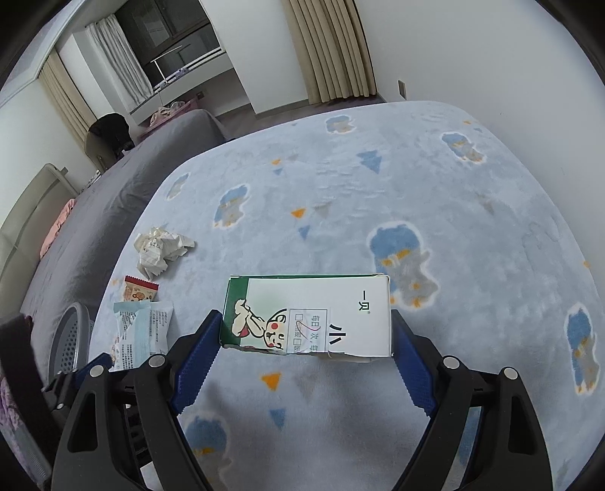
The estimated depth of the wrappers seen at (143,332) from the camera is 175 mm.
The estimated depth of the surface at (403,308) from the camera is 163 mm.
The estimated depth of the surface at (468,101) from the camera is 406 mm.
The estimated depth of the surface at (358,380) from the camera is 144 mm.
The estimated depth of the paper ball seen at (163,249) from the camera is 259 mm.
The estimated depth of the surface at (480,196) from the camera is 194 mm.
